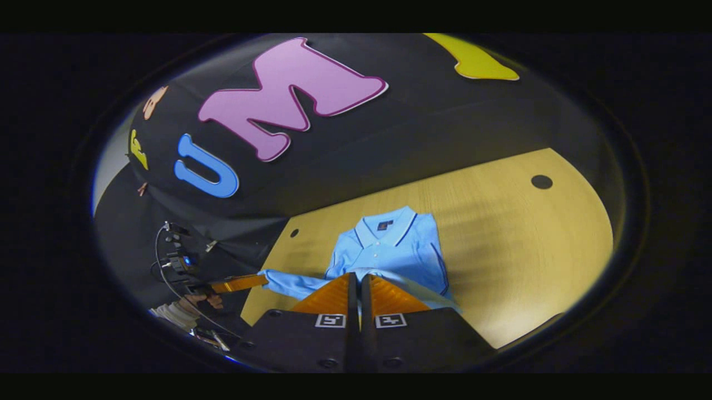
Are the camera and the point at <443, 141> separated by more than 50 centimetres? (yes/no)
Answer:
no
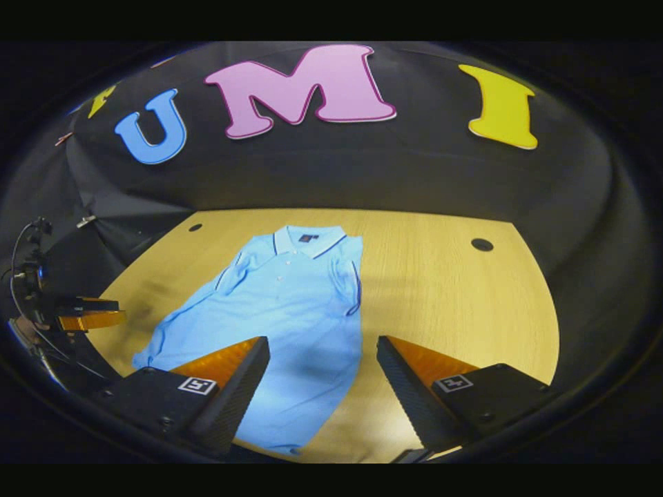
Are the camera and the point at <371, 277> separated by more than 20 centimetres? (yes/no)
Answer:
yes
